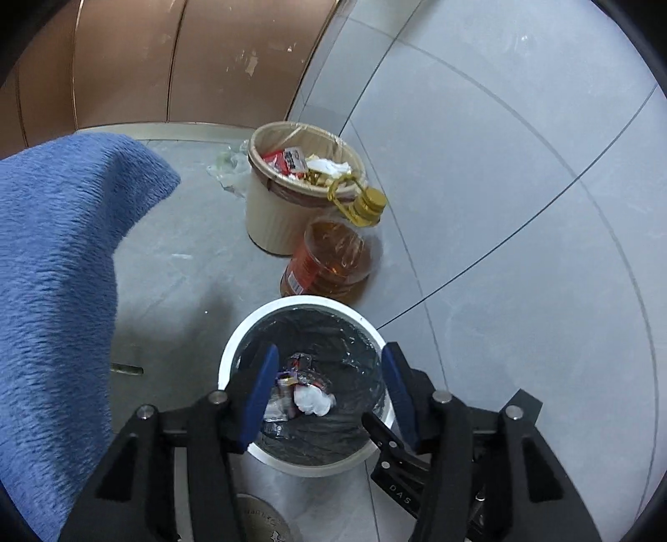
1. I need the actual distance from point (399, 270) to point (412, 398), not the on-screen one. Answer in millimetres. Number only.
394
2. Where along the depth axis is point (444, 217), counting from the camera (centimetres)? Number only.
35.6
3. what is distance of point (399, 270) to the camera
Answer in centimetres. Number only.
45.8
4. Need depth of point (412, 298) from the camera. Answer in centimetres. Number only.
42.3
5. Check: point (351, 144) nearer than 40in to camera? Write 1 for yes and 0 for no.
1
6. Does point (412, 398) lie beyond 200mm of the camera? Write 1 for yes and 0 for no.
0
